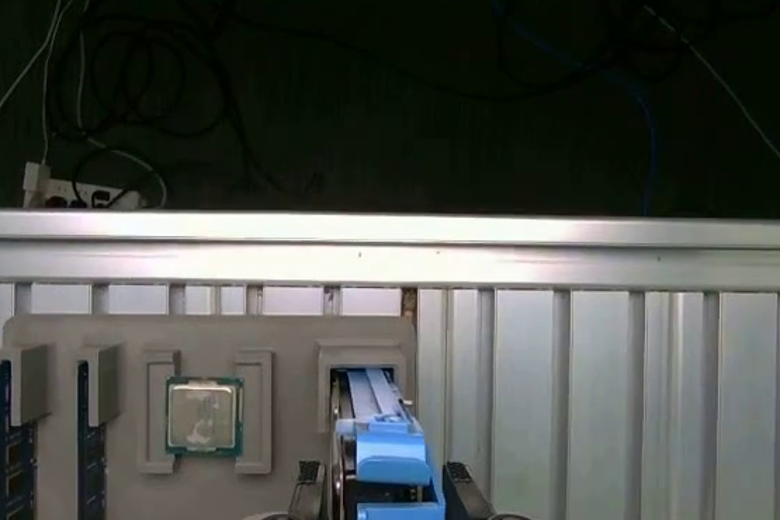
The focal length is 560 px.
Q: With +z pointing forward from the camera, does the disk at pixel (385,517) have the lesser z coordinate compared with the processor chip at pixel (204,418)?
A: Yes.
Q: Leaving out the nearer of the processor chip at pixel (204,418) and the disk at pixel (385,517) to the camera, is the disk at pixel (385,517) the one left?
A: No.
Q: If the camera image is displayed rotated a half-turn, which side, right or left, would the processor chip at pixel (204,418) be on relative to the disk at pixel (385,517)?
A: Right.
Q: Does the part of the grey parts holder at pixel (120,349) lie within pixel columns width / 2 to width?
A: No.
